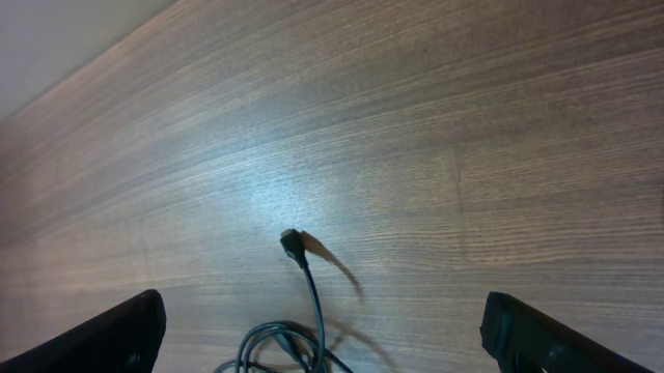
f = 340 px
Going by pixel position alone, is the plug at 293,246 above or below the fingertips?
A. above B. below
A
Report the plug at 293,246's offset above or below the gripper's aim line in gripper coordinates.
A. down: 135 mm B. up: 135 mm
A
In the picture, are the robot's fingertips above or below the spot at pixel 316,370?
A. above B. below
A
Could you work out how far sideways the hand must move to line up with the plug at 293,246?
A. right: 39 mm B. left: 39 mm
B
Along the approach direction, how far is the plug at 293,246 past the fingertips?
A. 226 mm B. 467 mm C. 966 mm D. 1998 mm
A
